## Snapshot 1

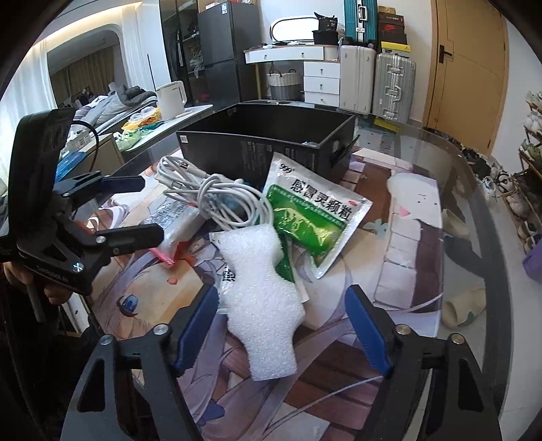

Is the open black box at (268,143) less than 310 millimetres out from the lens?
Yes
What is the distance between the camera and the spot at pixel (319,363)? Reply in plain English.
109 millimetres.
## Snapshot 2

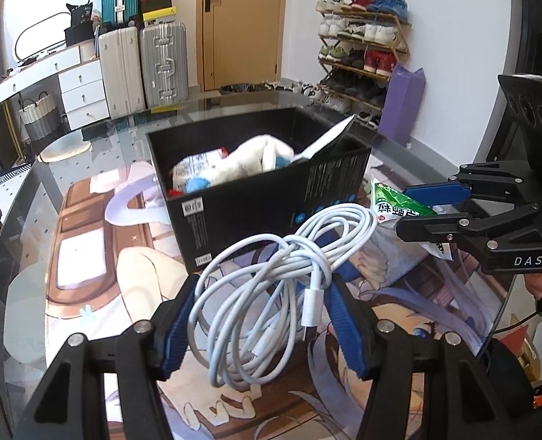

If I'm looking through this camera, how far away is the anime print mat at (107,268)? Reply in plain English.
Somewhere near 171 millimetres.
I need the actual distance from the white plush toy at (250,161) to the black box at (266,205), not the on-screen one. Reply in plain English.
It's about 38 millimetres.
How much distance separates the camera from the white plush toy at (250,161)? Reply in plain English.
It's 183 millimetres away.
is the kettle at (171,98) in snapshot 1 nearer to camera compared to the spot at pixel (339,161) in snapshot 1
No
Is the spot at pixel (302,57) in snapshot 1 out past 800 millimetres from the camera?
Yes
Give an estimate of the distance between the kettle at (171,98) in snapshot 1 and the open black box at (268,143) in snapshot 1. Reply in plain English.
I get 1147 millimetres.
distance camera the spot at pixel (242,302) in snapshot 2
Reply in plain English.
About 87 millimetres.
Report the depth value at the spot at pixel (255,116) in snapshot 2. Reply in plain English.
That's 248 millimetres.
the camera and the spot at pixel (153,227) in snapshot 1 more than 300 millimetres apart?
No
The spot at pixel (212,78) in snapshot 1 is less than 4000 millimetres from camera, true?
Yes
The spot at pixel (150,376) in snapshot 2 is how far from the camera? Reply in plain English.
Roughly 54 millimetres from the viewpoint.
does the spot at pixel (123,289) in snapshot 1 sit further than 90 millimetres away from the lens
Yes
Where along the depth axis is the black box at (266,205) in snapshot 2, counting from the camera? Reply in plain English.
173 millimetres or so.
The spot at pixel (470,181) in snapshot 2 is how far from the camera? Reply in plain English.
It's about 149 millimetres away.
